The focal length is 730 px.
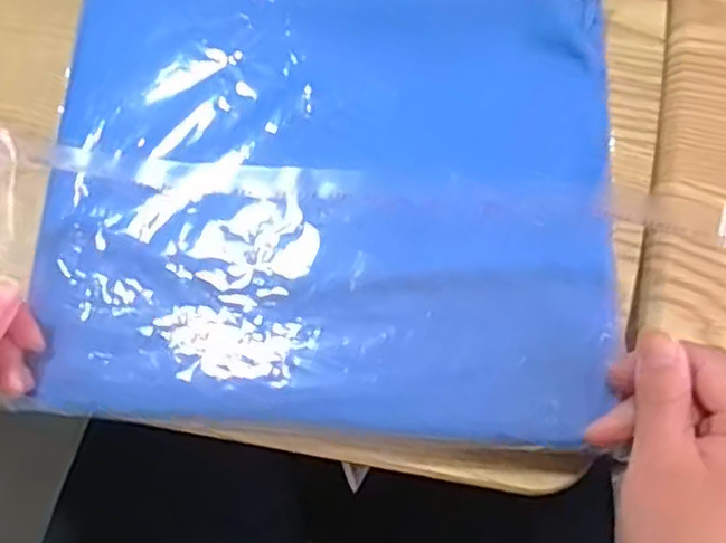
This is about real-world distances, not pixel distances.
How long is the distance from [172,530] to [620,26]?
1.559 feet

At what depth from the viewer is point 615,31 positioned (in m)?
0.422

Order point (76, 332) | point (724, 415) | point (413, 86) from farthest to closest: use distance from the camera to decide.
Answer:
point (413, 86), point (76, 332), point (724, 415)

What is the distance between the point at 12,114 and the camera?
382 millimetres

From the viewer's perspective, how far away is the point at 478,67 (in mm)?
360

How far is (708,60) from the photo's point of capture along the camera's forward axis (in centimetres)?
40.6

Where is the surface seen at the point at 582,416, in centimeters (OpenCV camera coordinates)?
(9.1, 6.0, 30.9)

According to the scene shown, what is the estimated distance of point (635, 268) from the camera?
0.373 metres

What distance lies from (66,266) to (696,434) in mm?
270

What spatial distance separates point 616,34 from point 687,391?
231mm

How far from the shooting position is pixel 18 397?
308 mm

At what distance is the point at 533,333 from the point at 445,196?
75mm

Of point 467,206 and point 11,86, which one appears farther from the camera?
point 11,86

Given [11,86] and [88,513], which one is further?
[88,513]

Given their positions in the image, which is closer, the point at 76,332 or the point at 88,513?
the point at 76,332

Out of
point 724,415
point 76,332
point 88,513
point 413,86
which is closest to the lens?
point 724,415

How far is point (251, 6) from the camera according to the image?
0.356 metres

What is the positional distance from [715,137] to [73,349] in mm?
339

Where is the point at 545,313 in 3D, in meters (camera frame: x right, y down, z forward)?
(0.080, 0.018, 0.325)

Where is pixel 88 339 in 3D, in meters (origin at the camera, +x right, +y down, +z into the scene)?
(-0.121, 0.030, 0.316)

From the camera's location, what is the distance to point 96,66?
0.346m

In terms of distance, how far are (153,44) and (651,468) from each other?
0.947ft

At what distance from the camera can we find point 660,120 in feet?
1.312
